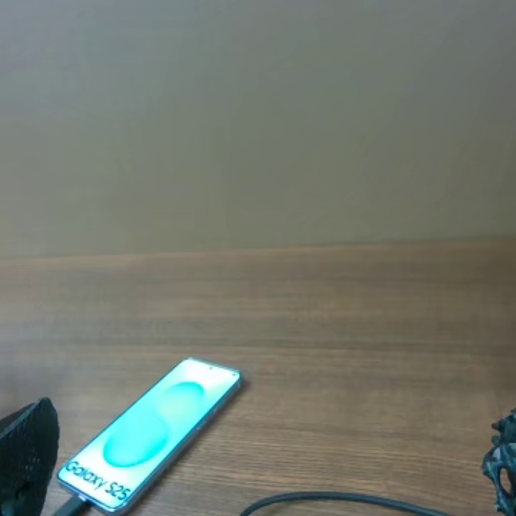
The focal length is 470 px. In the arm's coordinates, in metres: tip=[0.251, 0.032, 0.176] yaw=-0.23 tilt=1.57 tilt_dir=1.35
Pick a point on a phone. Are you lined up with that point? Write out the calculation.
Phone: at (122, 460)
Spot straight below the gripper: below the image
Gap right in the image ≈ -0.138 m
Gap up in the image ≈ 0.162 m
Image right, in the arm's axes = (cos(yaw), sin(yaw)) = (cos(-0.23), sin(-0.23)) = (0.974, -0.228)
Image up, in the arm's axes = (-sin(yaw), cos(yaw)) = (0.228, 0.974)
Move = gap right · image right + gap up · image up = -0.138 · (0.974, -0.228) + 0.162 · (0.228, 0.974) = (-0.097, 0.189) m
Target = tip + move = (0.251, 0.032) + (-0.097, 0.189) = (0.154, 0.221) m
Length of the move = √((-0.097)² + 0.189²) = 0.212 m
Lined up (within 0.02 m)? 0.212 ≥ 0.02, so no
